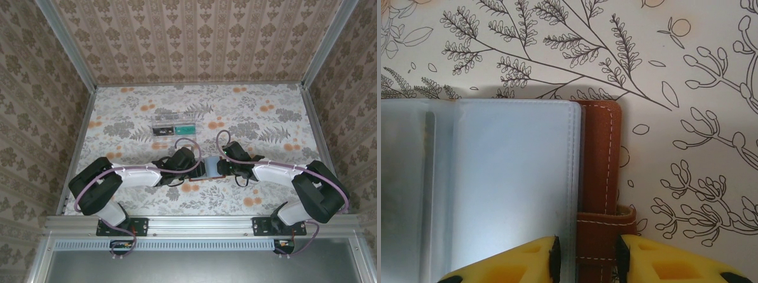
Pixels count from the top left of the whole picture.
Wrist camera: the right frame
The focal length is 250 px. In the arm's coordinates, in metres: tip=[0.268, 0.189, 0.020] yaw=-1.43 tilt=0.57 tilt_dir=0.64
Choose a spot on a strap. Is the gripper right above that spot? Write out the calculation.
Strap: at (606, 219)
Going straight down, the gripper lands at: (589, 247)
Error right in the picture ≈ 0.006 m
Error up in the picture ≈ 0.010 m
Picture right, in the arm's axes = (cos(yaw), sin(yaw)) = (cos(-1.43), sin(-1.43)) = (0.140, -0.990)
Picture up, in the arm's axes = (-sin(yaw), cos(yaw)) = (0.990, 0.140)
Move = error right * picture right + error up * picture up = 0.006 * (0.140, -0.990) + 0.010 * (0.990, 0.140) = (0.011, -0.005) m
Goal = tip + move = (0.268, 0.189) + (0.011, -0.005) = (0.279, 0.184) m
Length of the move = sqrt(0.011^2 + (-0.005)^2) = 0.012 m
Lined up (within 0.02 m)? 0.012 < 0.02, so yes
